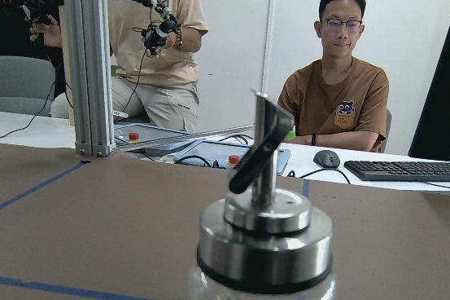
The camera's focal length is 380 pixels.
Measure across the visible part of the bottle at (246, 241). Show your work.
Physical size ~ 4.7 cm
Edge pixels: (199, 241), (329, 241)
Apparent size = 329 - 199 = 130 px
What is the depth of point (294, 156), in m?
1.222
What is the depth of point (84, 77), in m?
0.652
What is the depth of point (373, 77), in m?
1.543
